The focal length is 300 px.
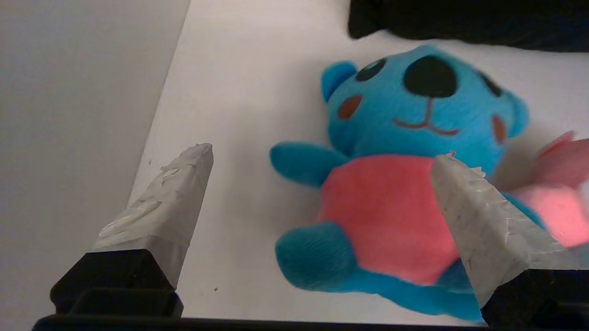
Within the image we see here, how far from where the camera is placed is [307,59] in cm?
31.4

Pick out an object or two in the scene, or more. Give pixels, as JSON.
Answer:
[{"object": "red belly", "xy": [391, 184]}]

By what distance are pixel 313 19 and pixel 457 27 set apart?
0.17 metres

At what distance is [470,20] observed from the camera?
1.127ft

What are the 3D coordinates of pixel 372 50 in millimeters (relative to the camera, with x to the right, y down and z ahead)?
(86, -134, 334)

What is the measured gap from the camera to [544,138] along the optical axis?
304mm

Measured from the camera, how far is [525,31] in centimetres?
34.4

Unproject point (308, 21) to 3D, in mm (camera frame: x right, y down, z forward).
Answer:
(16, -173, 348)

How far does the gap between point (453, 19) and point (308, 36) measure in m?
0.17

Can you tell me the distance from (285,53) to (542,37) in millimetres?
300

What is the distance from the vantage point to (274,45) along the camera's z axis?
320 millimetres

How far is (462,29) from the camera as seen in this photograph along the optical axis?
350 mm

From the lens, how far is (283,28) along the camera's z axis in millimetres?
337

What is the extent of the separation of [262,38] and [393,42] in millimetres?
153

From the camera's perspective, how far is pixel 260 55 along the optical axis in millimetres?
310
